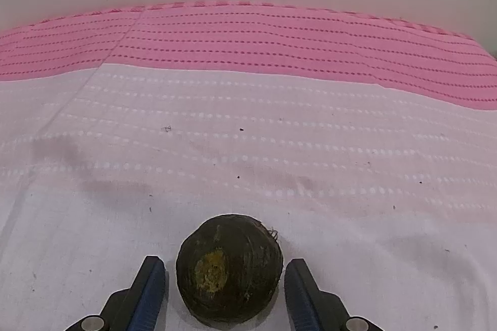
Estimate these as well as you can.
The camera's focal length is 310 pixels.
Could you estimate how far the dark round fruit is from the camera?
1: 38 cm
2: 10 cm
3: 19 cm
4: 5 cm
2
Can you estimate how wide the dark round fruit actually is?
1: 13 cm
2: 4 cm
3: 25 cm
4: 7 cm
2
